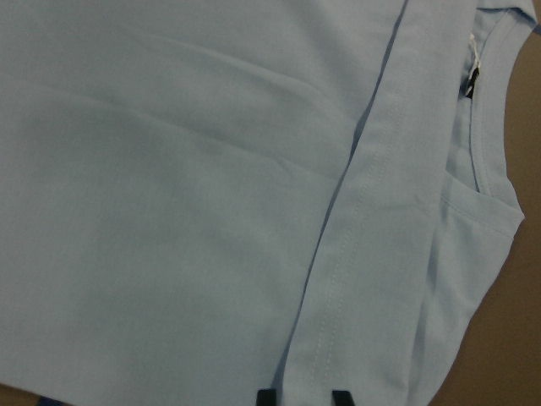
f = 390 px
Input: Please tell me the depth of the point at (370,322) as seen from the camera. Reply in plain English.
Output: The point at (370,322) has a depth from the camera of 20.3cm.
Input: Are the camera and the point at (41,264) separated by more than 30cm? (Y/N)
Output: N
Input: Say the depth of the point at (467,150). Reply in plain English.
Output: The camera sees the point at (467,150) at a depth of 24.8cm.
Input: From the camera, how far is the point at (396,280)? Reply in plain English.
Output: From where the picture was taken, the point at (396,280) is about 21.2cm away.
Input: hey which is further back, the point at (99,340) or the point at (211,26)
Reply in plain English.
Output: Of the point at (99,340) and the point at (211,26), the camera is farther from the point at (211,26).
